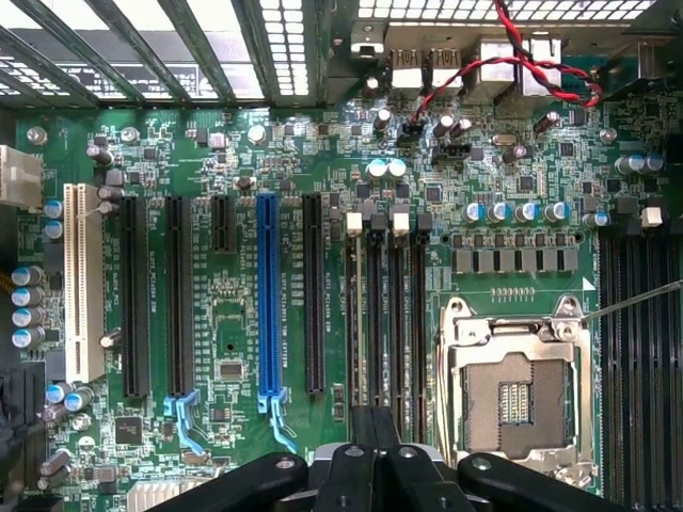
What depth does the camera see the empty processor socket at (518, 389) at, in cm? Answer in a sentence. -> The camera sees the empty processor socket at (518, 389) at a depth of 20cm.
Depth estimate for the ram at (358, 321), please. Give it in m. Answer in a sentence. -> From where the picture was taken, the ram at (358, 321) is about 0.20m away.
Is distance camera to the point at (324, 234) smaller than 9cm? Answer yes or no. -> No.
